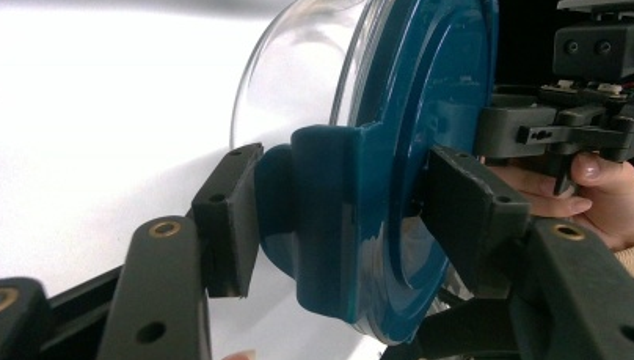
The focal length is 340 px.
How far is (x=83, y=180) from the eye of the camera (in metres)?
0.14

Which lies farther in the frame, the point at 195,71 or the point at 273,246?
the point at 195,71

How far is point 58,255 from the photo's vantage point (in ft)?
0.41

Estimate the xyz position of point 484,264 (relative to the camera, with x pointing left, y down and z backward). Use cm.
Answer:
(-4.1, 2.1, -8.1)

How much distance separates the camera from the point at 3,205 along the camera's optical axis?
0.12 metres

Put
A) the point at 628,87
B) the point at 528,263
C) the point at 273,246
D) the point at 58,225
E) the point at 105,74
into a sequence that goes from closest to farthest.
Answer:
the point at 528,263
the point at 273,246
the point at 58,225
the point at 105,74
the point at 628,87

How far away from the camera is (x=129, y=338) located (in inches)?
1.95

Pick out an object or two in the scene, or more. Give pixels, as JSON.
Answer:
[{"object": "clear bowl", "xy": [297, 62]}]

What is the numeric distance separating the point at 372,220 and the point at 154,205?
108mm

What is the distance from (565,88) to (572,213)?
0.08 m

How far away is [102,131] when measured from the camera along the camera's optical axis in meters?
0.15

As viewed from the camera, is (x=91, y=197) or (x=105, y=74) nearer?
(x=91, y=197)

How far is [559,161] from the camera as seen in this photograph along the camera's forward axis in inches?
8.03

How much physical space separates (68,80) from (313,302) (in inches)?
5.65

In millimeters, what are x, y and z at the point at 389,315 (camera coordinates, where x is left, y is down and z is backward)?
(-25, 46, -117)

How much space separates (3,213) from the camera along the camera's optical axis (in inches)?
4.72

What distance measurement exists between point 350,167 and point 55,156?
4.87 inches

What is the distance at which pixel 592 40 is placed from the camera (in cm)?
20.4
